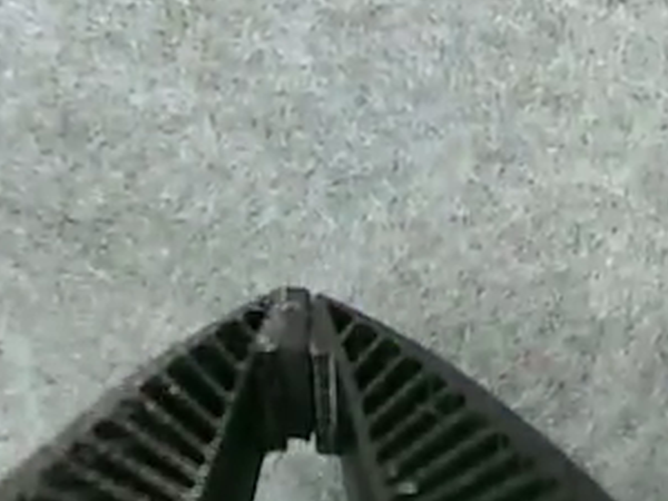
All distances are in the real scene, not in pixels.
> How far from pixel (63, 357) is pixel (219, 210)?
3.2 centimeters
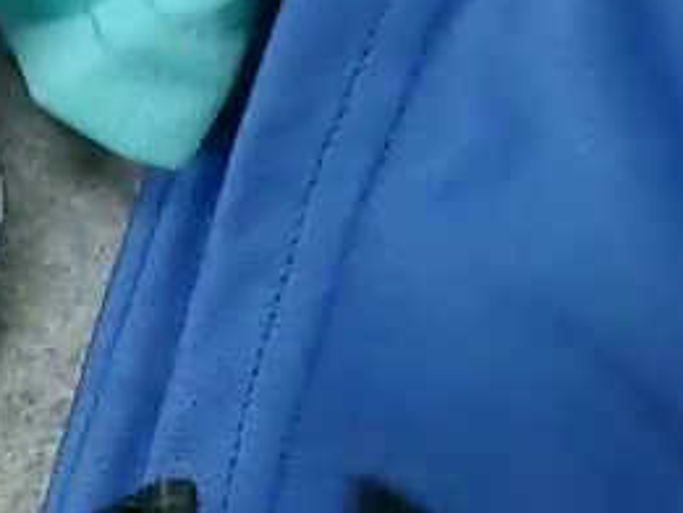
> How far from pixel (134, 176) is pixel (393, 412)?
4.4 centimeters
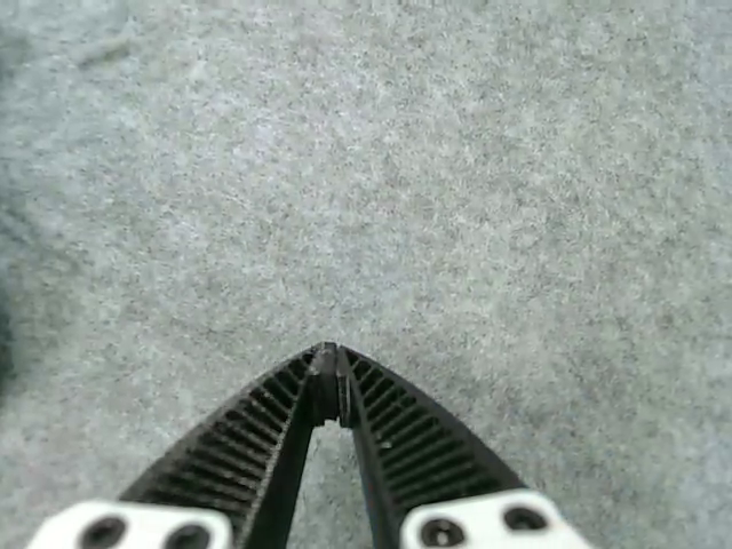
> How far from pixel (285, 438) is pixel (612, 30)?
20.8 centimeters
